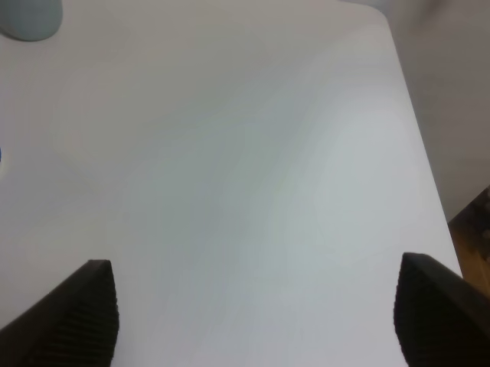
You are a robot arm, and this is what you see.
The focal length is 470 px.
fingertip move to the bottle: 0.191m left; 0.047m up; 0.357m forward
